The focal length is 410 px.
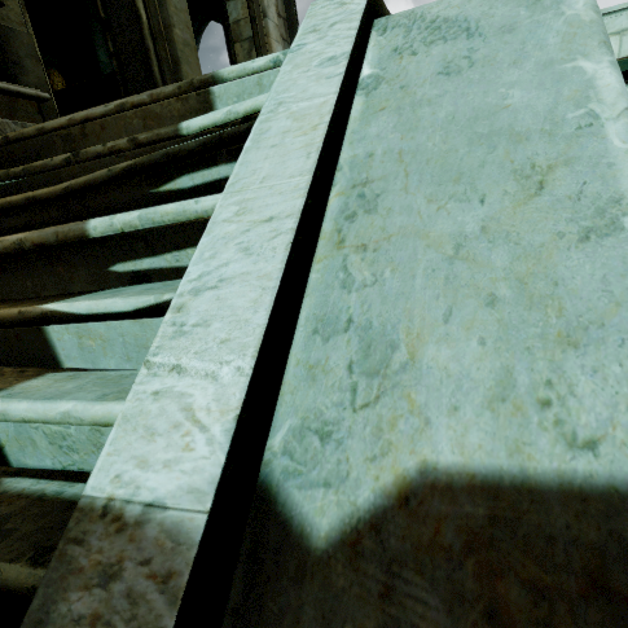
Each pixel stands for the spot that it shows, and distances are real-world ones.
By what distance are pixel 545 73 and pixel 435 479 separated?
1271 mm

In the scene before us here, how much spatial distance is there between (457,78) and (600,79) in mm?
435

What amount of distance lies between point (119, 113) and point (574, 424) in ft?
9.04

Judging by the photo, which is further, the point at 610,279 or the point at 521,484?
the point at 610,279

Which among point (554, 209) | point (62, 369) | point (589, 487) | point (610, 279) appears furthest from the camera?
point (62, 369)

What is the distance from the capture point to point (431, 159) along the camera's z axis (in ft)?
4.03

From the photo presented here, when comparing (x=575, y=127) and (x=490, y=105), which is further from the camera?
(x=490, y=105)

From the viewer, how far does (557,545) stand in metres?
0.58

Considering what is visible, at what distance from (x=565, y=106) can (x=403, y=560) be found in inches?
48.6

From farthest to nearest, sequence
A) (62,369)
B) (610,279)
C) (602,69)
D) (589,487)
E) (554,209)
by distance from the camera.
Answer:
1. (62,369)
2. (602,69)
3. (554,209)
4. (610,279)
5. (589,487)

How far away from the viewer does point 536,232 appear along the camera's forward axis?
94 centimetres

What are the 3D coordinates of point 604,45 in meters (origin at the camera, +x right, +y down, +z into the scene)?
(0.87, -0.80, 1.25)

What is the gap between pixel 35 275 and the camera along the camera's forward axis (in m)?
1.83

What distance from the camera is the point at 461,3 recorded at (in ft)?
5.72

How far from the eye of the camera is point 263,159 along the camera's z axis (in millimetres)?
1343

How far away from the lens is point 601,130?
1.05 meters

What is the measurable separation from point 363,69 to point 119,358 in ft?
4.65

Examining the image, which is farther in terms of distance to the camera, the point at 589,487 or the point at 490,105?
the point at 490,105

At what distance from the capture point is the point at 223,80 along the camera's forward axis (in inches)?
88.2

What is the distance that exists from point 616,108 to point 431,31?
2.93 feet

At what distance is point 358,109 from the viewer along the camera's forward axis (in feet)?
5.07

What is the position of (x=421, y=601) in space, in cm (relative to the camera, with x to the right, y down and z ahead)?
(17, 45, 60)

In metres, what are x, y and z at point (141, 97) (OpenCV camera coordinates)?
(-0.93, -1.17, 2.45)
